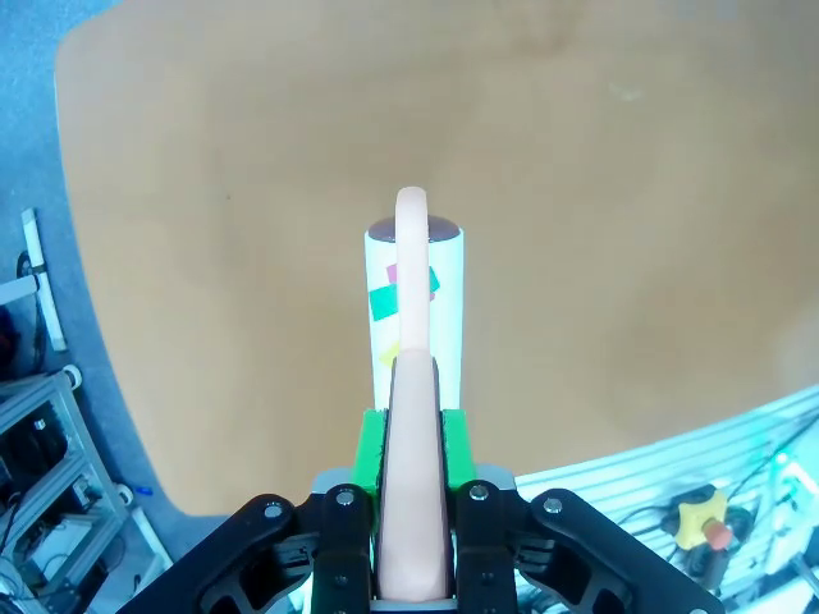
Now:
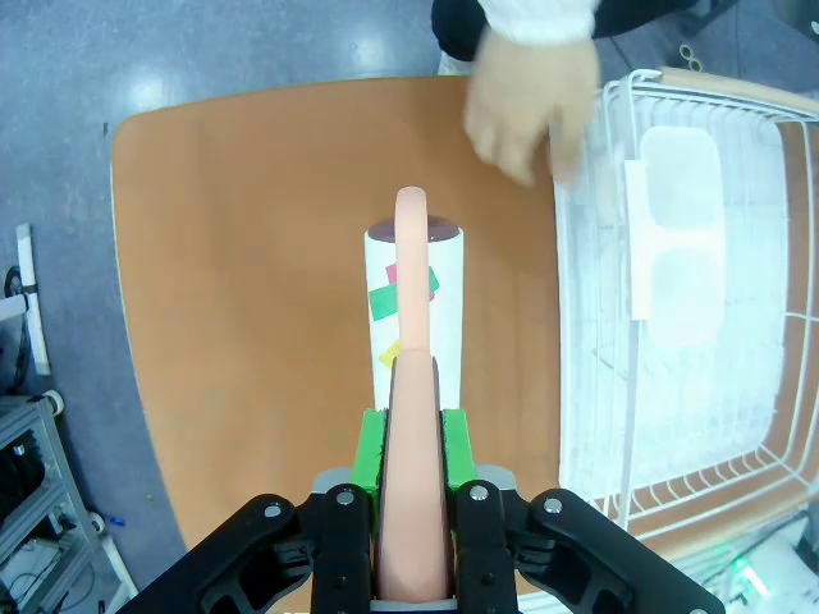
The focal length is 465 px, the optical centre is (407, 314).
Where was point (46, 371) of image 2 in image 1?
[62, 346]
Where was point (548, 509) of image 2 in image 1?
on the gripper
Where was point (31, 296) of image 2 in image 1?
[41, 275]
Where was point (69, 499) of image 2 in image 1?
[93, 470]
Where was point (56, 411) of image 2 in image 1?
[75, 384]
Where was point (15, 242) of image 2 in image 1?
[22, 227]
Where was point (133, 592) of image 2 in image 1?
[167, 564]
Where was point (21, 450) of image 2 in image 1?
[41, 425]
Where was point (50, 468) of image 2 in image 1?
[72, 440]
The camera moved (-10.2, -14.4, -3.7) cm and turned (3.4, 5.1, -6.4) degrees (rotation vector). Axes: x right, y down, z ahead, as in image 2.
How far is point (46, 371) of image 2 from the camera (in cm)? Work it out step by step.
In image 1: (62, 346)
Lens distortion: too large to triangulate
Depth ≈ 121.1 cm
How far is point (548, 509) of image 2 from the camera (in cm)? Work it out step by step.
In image 1: it moves with the camera, so can't triangulate
Depth ≈ 10.0 cm
